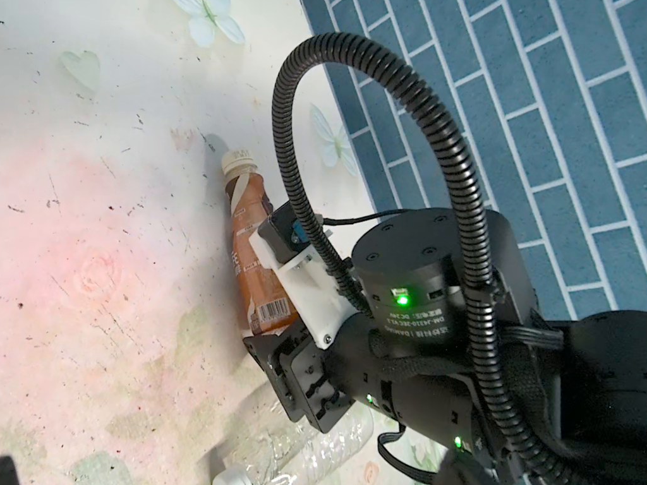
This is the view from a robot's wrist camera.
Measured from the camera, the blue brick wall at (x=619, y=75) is 551 millimetres away.
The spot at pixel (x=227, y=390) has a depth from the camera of 359 millimetres.
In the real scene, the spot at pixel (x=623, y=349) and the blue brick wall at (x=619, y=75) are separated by 433 millimetres, point to point.
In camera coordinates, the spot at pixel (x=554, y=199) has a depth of 613 millimetres.
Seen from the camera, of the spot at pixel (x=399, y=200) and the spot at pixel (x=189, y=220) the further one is the spot at pixel (x=399, y=200).
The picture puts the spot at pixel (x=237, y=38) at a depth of 478 millimetres.
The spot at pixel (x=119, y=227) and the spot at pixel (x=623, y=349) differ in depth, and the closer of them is the spot at pixel (x=623, y=349).
